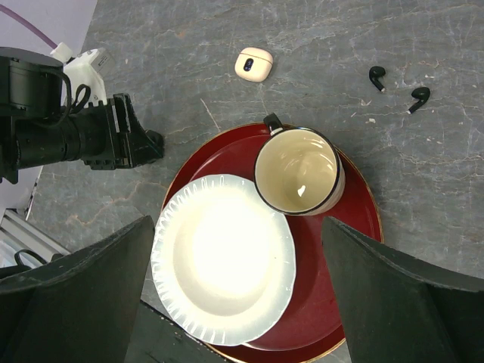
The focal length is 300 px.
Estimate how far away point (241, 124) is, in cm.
43.1
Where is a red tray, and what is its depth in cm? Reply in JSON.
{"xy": [308, 332], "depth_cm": 34.9}
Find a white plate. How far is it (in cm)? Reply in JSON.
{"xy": [224, 257], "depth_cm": 39.7}
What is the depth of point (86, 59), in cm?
36.3
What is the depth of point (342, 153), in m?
0.340
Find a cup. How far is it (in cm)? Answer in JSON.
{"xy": [298, 169], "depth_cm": 37.3}
